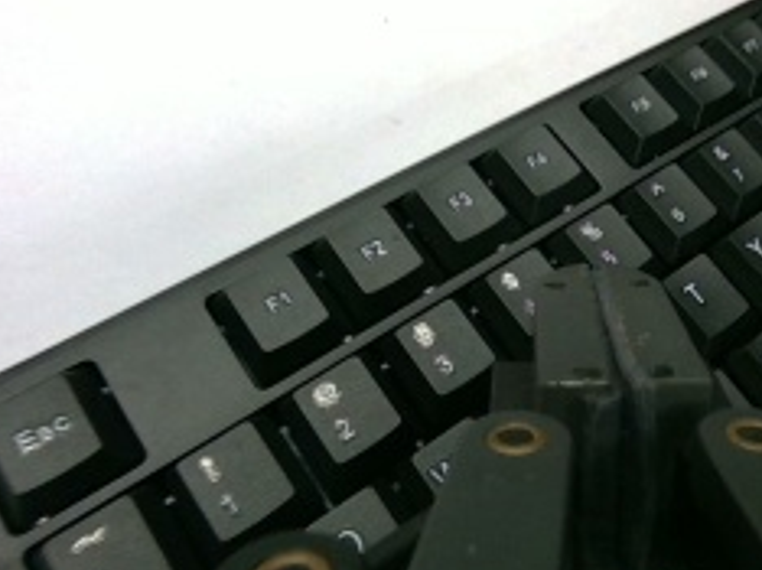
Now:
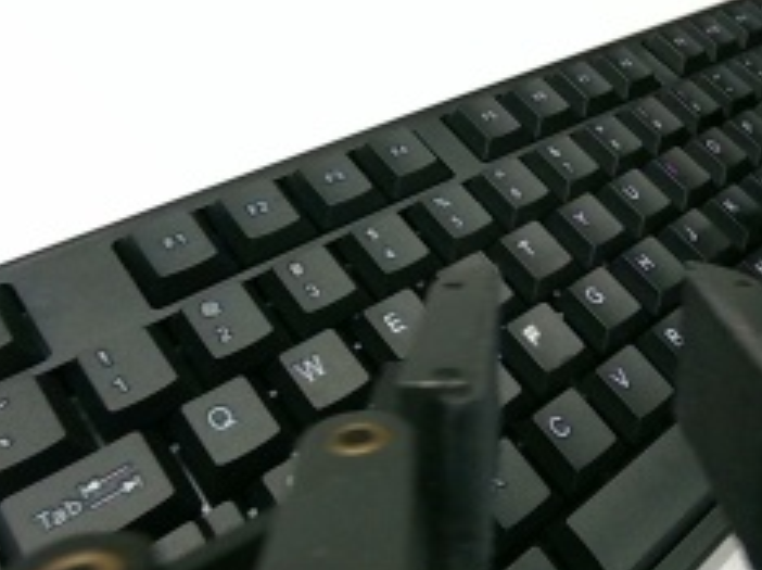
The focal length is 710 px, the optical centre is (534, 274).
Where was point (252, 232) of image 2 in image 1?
[368, 285]
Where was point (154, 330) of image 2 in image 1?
[263, 424]
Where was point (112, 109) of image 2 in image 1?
[188, 89]
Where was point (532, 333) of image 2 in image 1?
hidden
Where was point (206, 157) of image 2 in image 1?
[299, 152]
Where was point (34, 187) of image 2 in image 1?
[108, 199]
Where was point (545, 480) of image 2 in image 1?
out of view
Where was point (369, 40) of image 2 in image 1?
out of view
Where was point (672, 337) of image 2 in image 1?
out of view
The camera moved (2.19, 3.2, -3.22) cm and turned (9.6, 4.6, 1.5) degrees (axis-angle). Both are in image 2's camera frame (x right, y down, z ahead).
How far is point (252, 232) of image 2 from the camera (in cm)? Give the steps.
Same point in image 1: (368, 285)
Lens distortion: small
Without the rotation = (368, 285) rotated by (-9.6, -4.6, -1.5) degrees = (305, 412)
Parallax in y = 412 - 232 = 180 px
Pixels from centre = 412 - 274 = 138 px
Depth = (focal length * move down - pixels from centre * move ahead) / parallax = (710 * 3.2 - 138 * (-3.22)) / 180 = (2272 - (-444.36)) / 180 = 2716.36 / 180 = 15.1 cm
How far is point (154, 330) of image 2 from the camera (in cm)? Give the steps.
Same point in image 1: (263, 424)
Lens distortion: small
Without the rotation = (263, 424) rotated by (-9.6, -4.6, -1.5) degrees = (185, 571)
Parallax in y = 571 - 330 = 241 px
Pixels from centre = 571 - 274 = 297 px
Depth = (focal length * move down - pixels from centre * move ahead) / parallax = (710 * 3.2 - 297 * (-3.22)) / 241 = (2272 - (-956.34)) / 241 = 3228.34 / 241 = 13.4 cm
